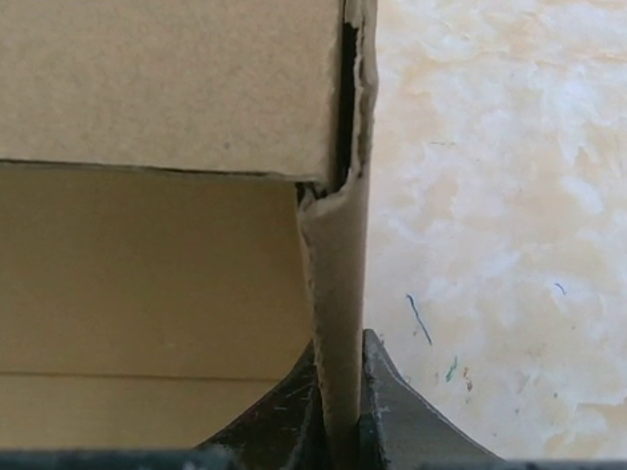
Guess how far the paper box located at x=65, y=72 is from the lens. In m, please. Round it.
Approx. 0.07 m.
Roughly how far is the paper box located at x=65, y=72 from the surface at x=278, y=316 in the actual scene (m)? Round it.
Approx. 0.13 m.
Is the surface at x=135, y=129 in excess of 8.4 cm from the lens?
No.
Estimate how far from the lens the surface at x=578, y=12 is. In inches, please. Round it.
Approx. 14 in.
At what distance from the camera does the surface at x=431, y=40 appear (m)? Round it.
Approx. 0.34 m.
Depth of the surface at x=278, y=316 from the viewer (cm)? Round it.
Approx. 19 cm.
